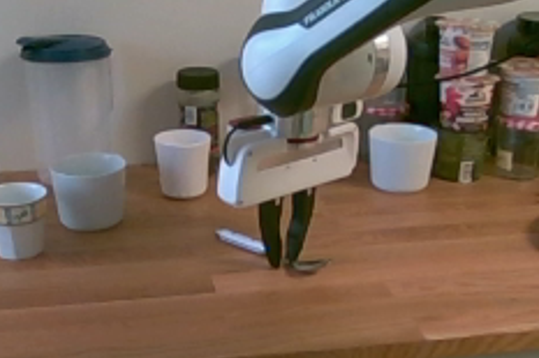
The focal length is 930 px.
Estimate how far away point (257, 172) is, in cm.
103.0
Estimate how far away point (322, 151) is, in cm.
109.3
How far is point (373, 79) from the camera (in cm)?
92.5
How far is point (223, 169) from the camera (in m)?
1.025
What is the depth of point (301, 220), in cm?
112.0
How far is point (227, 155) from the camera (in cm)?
101.1
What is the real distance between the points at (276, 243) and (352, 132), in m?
0.160
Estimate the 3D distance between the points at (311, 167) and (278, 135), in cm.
7.2
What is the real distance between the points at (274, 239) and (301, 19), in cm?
31.9
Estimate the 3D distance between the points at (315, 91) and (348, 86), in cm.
4.5
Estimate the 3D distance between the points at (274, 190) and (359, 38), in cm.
28.0
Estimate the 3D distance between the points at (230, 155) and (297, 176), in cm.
10.1
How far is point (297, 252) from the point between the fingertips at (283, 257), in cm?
1.8
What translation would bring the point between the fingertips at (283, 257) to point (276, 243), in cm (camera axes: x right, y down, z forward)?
-1.0, -1.6, -3.5
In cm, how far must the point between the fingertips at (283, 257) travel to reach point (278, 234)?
4.7
